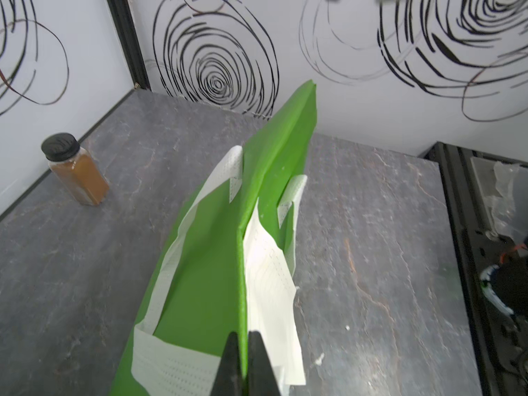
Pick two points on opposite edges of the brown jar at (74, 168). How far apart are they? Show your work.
Real size ≈ 5.3 cm
Edges: (61, 180), (90, 156)
Size in pixels = √((90 − 61)² + (180 − 156)²) = 38 px
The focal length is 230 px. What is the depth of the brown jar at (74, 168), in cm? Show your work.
Distance from the camera = focal length × real size ÷ size in pixels = 230 × 5.3 ÷ 38 = 32.1 cm
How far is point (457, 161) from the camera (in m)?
0.482
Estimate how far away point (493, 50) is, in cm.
37.8
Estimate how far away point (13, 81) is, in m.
0.377
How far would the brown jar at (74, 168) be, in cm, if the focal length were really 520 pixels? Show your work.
Distance from the camera = focal length × real size ÷ size in pixels = 520 × 5.3 ÷ 38 = 72.5 cm
